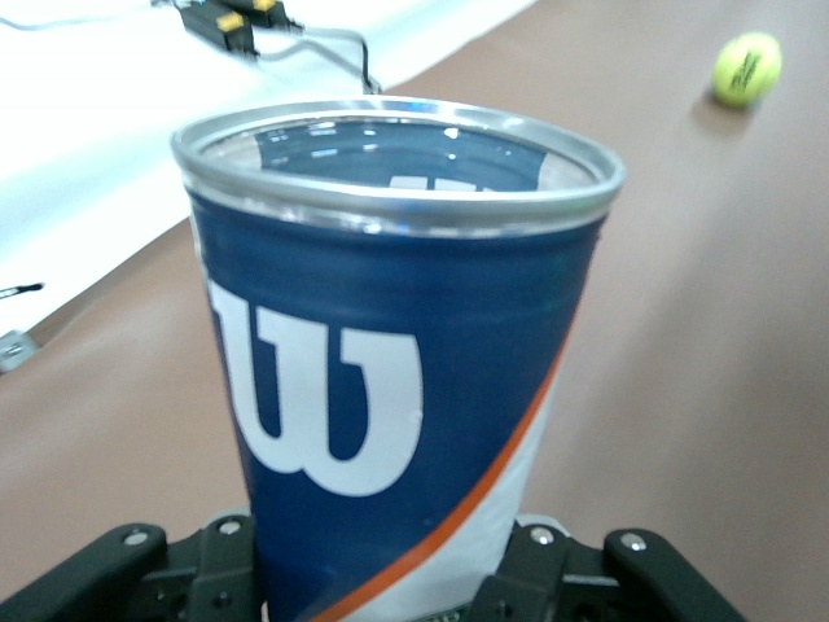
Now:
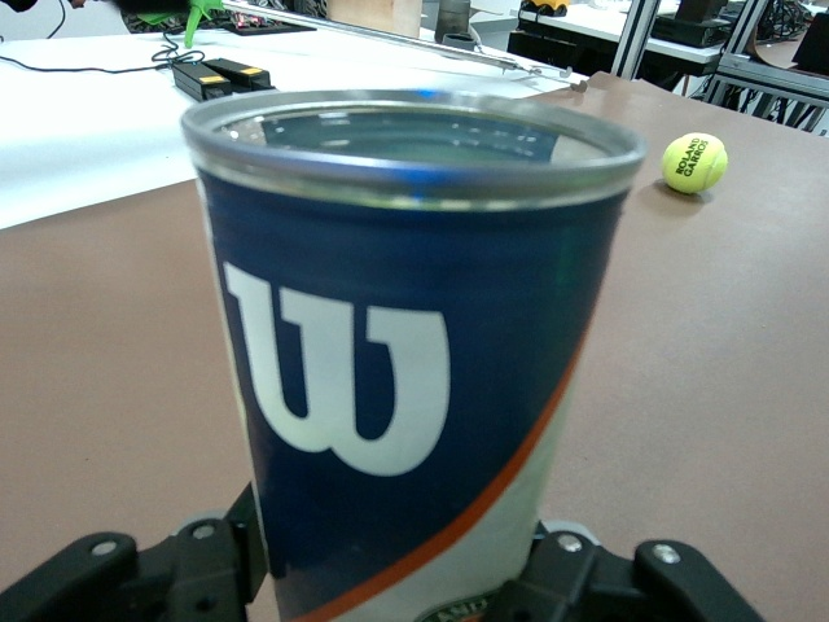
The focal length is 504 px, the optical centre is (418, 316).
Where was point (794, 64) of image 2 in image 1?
out of view
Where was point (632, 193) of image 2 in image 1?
[686, 117]
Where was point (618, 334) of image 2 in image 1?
[705, 290]
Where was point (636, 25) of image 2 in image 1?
out of view
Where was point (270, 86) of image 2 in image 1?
[287, 18]
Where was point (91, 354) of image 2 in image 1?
hidden
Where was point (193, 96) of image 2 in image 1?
[213, 44]
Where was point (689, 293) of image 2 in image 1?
[756, 234]
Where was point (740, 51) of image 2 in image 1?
out of view
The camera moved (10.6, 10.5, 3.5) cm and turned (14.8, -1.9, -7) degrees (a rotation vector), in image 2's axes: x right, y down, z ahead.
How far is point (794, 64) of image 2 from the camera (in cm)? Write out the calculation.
In image 1: out of view, so can't triangulate
Depth by eye ≈ 146.9 cm
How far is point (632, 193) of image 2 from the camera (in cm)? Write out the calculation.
In image 1: (686, 117)
Lens distortion: small
Corrected for the turn = (686, 117) rotated by (-14.8, 1.9, 7) degrees = (706, 287)
Shift in y = 287 − 193 = 94 px
Pixels from centre = 287 − 316 = -29 px
Depth = (focal length × move down − pixels from centre × move ahead) / shift = (504 × 10.5 − (-29) × 3.5) / 94 = (5292 − (-101.5)) / 94 = 5393.5 / 94 = 57.4 cm
